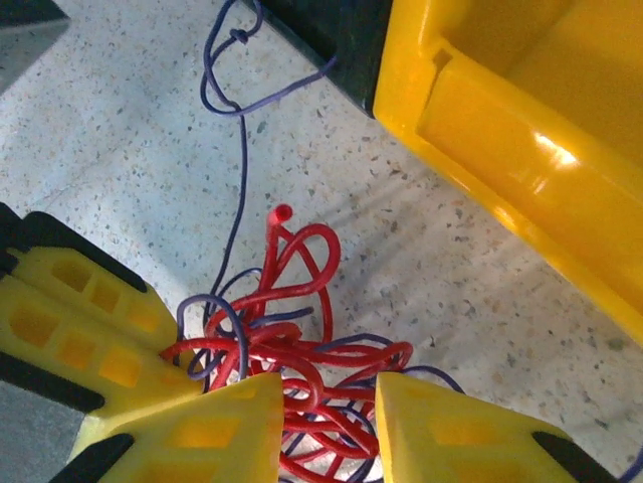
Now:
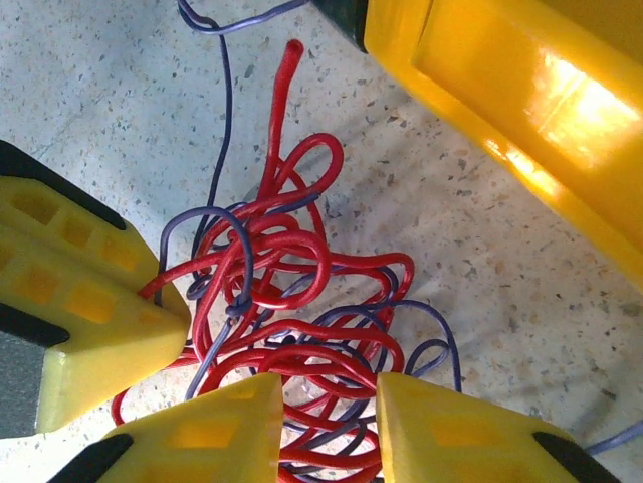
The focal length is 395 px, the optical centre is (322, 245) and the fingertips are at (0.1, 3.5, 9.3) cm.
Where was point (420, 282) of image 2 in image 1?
[423, 320]
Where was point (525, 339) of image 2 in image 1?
[523, 373]
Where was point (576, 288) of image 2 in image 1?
[565, 325]
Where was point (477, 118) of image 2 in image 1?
[474, 178]
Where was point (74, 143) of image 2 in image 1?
[89, 188]
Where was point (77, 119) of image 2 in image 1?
[93, 166]
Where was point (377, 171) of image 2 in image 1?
[381, 219]
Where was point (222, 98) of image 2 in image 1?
[235, 150]
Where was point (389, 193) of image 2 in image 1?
[393, 239]
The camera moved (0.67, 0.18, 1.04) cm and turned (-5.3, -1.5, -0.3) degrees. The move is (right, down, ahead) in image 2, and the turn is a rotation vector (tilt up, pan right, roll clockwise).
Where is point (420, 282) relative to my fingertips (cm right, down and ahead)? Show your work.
Same point in image 1: (423, 320)
Lens distortion: small
Without the rotation = (423, 320) rotated by (5.3, 1.5, 0.3) degrees = (432, 284)
Shift in x = 432 - 420 = 12 px
Pixels from centre = 432 - 322 = 110 px
Depth = (focal length · move right - pixels from centre · move ahead) / shift = (395 · 0.67 - 110 · 1.04) / 12 = (264.65 - 114.4) / 12 = 150.25 / 12 = 12.5 cm
Right of the camera = (x - centre x) · depth / focal length = (420 - 322) · 12.5 / 395 = 3.1 cm
Down from the camera = (y - centre y) · depth / focal length = (282 - 245) · 12.5 / 395 = 1.2 cm
From the fingertips = (right, down, depth) - fingertips = (3.1, 1.2, 12.5) - (0.1, 3.5, 9.3) = (3.0, -2.3, 3.2) cm
Would the fingertips close on that exact spot? no
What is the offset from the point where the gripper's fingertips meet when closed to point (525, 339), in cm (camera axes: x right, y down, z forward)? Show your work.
Same point in image 1: (523, 373)
Lens distortion: small
Without the rotation = (523, 373) rotated by (5.3, 1.5, 0.3) degrees = (530, 336)
Shift in x = 530 - 525 = 5 px, too small to triangulate
Depth ≈ 10.3 cm
Right of the camera = (x - centre x) · depth / focal length = (525 - 322) · 10.3 / 395 = 5.3 cm
Down from the camera = (y - centre y) · depth / focal length = (339 - 245) · 10.3 / 395 = 2.5 cm
From the fingertips = (right, down, depth) - fingertips = (5.3, 2.5, 10.3) - (0.1, 3.5, 9.3) = (5.2, -1.0, 1.0) cm
Would the fingertips close on that exact spot? no
